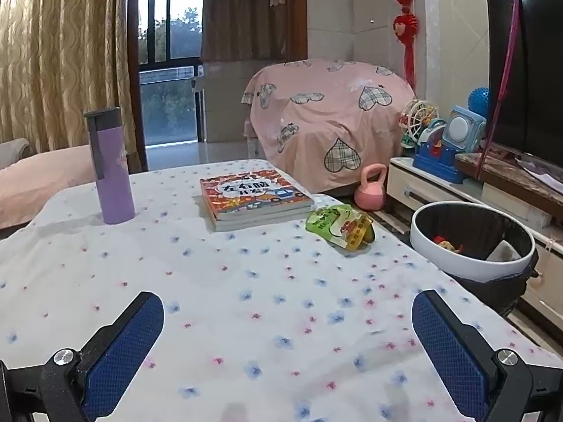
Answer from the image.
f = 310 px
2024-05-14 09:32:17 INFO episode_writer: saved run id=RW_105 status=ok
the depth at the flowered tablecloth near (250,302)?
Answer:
about 31.1 cm
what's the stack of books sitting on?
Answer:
The books are on the table covered with a white patterned cloth.
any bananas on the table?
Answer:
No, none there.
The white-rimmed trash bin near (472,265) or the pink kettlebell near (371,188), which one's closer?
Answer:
the white-rimmed trash bin
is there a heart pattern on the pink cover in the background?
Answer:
Yes, the pink cover has hearts on it.
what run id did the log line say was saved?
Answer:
The saved run id is RW_105.
